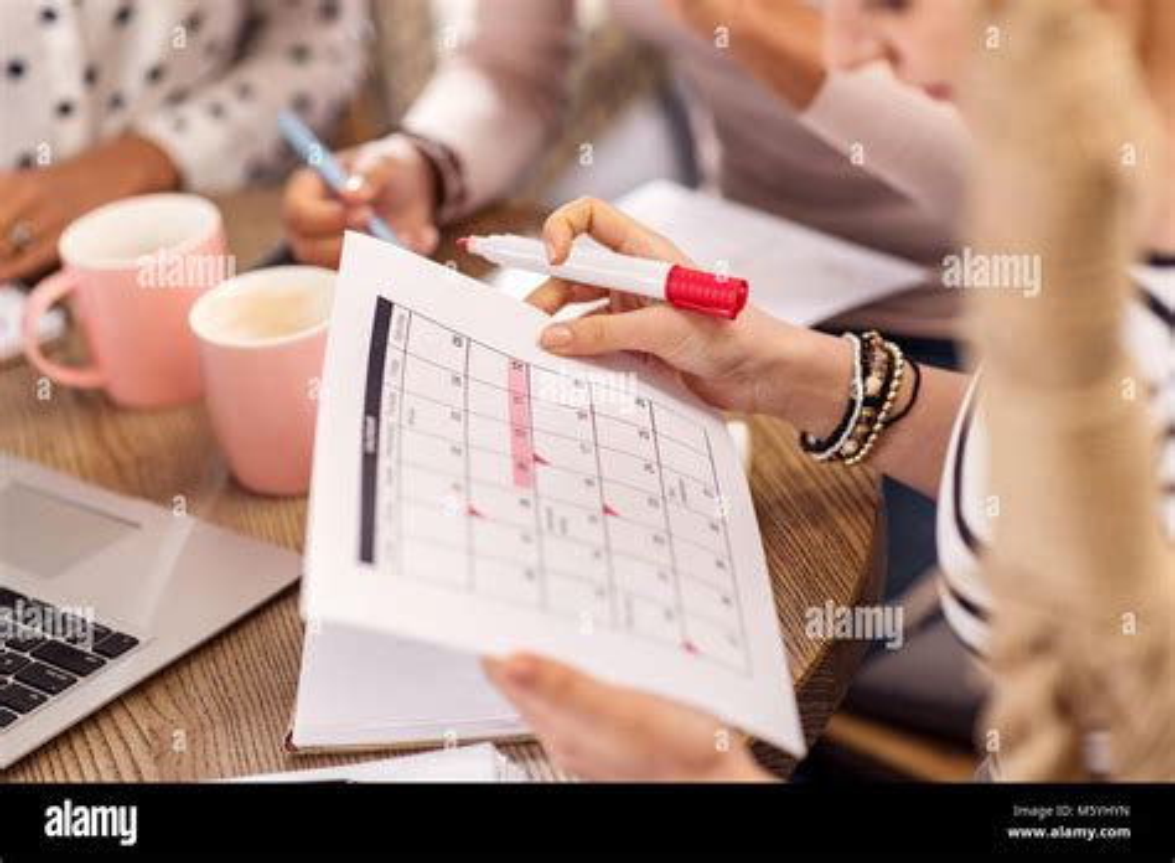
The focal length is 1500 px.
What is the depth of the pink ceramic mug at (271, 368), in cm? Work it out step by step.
Endpoints: (289, 266), (259, 494)
Physical span ~ 12.7 cm
Span in pixels = sqrt((289 - 259)**2 + (494 - 266)**2) = 230 px
Depth = focal length * physical span / span in pixels = 1500 * 12.7 / 230 = 82.8 cm
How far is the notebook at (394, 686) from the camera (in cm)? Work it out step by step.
Endpoints: (295, 700), (530, 736)
Physical span ~ 10.6 cm
Span in pixels = sqrt((530 - 295)**2 + (736 - 700)**2) = 238 px
Depth = focal length * physical span / span in pixels = 1500 * 10.6 / 238 = 66.8 cm
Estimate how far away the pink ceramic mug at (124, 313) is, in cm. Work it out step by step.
Endpoints: (129, 198), (131, 407)
Physical span ~ 12.8 cm
Span in pixels = sqrt((131 - 129)**2 + (407 - 198)**2) = 209 px
Depth = focal length * physical span / span in pixels = 1500 * 12.8 / 209 = 91.9 cm
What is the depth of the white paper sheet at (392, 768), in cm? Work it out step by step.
Endpoints: (222, 779), (527, 779)
Physical span ~ 13.1 cm
Span in pixels = 527 - 222 = 305 px
Depth = focal length * physical span / span in pixels = 1500 * 13.1 / 305 = 64.4 cm
